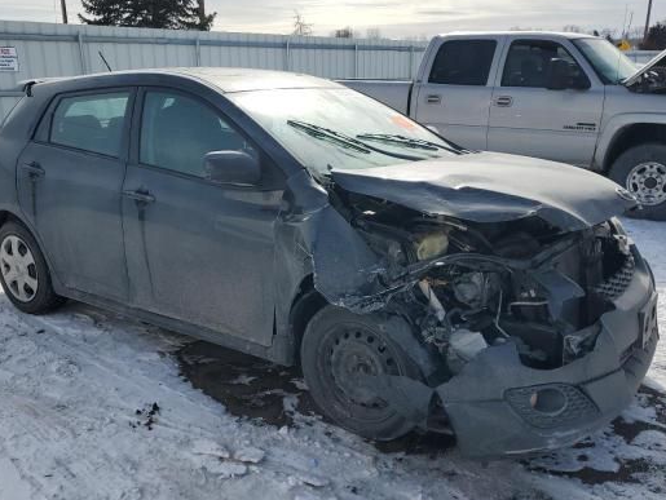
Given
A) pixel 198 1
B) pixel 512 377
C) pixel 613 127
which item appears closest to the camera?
pixel 512 377

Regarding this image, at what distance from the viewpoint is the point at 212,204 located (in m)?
3.45

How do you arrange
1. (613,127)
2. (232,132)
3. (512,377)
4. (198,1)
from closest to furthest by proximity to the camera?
(512,377), (232,132), (613,127), (198,1)

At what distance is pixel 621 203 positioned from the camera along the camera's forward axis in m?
3.13

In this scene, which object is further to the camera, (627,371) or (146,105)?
(146,105)

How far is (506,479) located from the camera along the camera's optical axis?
9.60 feet

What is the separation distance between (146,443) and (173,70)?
2.19 meters

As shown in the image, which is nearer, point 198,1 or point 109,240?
point 109,240

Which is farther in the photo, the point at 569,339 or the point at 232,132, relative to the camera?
the point at 232,132

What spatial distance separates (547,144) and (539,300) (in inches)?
215

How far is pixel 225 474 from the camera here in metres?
2.92

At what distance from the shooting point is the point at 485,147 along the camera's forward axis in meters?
8.18

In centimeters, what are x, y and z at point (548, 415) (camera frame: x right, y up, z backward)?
(88, -67, -268)

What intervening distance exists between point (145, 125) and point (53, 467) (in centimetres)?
195

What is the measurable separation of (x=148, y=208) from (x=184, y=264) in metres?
0.40

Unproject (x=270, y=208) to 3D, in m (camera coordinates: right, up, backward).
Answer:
(-0.31, 0.20, -3.23)

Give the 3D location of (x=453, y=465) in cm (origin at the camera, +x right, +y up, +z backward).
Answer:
(55, -99, -302)

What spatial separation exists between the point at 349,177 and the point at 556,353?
1.20m

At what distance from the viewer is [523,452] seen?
2.68 m

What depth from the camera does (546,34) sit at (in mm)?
7681

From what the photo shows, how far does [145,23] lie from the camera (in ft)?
105

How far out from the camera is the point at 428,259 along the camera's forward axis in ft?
9.50

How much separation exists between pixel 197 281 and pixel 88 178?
108cm
